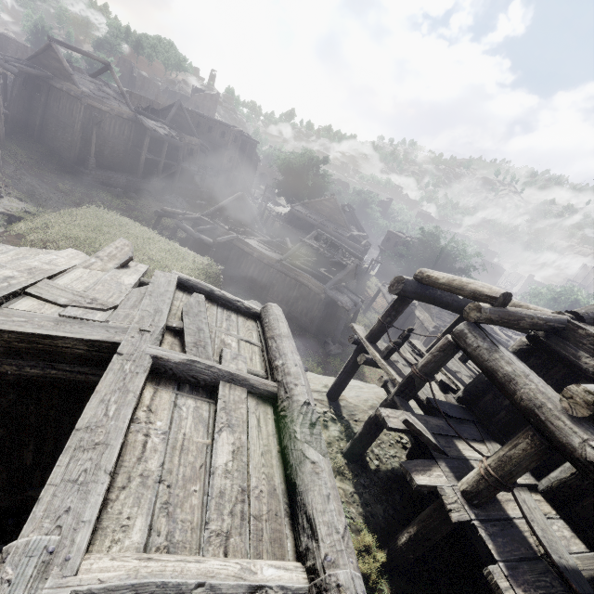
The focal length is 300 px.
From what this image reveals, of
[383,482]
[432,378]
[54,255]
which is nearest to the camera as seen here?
[54,255]

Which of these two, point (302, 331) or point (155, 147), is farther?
point (155, 147)

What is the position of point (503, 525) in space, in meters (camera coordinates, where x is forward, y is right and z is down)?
(4.76, 3.31, 3.67)

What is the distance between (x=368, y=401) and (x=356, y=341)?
298 cm

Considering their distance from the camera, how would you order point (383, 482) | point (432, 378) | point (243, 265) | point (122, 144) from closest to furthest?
point (432, 378)
point (383, 482)
point (243, 265)
point (122, 144)

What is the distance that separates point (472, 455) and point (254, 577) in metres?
5.52

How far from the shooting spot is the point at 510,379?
15.9 feet

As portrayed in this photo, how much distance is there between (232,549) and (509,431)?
22.5 ft

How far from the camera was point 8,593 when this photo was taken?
1.61 m

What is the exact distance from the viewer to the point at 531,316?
605cm

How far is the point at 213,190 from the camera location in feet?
137

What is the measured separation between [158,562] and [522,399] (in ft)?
16.8

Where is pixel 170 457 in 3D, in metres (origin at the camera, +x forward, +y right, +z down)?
(2.85, -1.21, 1.53)

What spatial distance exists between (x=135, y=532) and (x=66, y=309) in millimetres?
2731

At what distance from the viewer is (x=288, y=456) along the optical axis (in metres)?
3.41

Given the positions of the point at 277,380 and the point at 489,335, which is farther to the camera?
the point at 489,335

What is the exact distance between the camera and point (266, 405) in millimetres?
4055

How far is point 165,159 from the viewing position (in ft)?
115

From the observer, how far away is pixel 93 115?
83.4 ft

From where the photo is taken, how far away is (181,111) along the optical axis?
1505 inches

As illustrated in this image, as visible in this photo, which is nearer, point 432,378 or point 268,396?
point 268,396

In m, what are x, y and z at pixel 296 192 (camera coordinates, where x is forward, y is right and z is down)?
(52.97, -0.08, -18.62)

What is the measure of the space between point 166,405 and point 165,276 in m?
2.65
